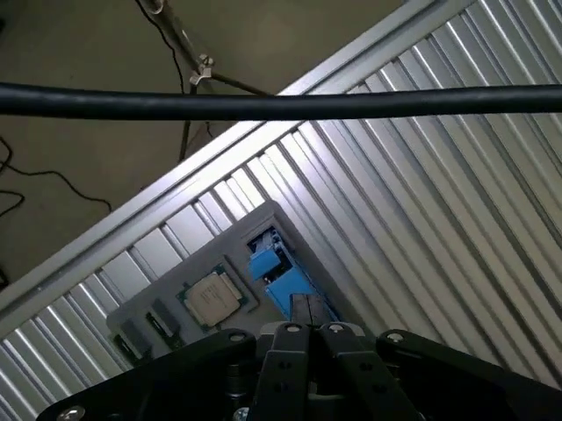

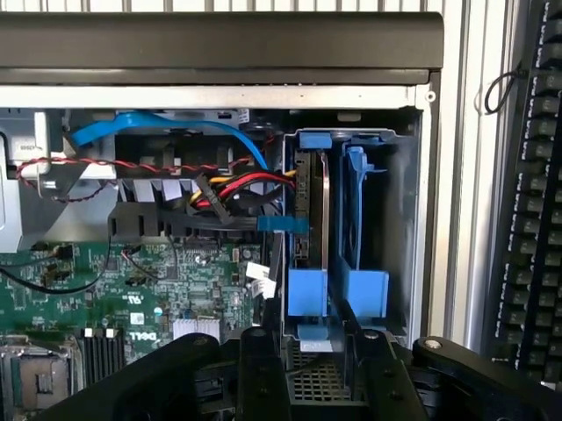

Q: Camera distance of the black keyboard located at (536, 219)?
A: about 0.307 m
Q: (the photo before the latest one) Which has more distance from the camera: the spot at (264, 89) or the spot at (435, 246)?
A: the spot at (264, 89)
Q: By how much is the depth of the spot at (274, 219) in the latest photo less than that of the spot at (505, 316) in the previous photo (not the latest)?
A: 0.171 m
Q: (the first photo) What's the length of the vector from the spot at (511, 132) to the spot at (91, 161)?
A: about 1.190 m
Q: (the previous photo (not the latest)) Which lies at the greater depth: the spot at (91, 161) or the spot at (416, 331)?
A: the spot at (91, 161)
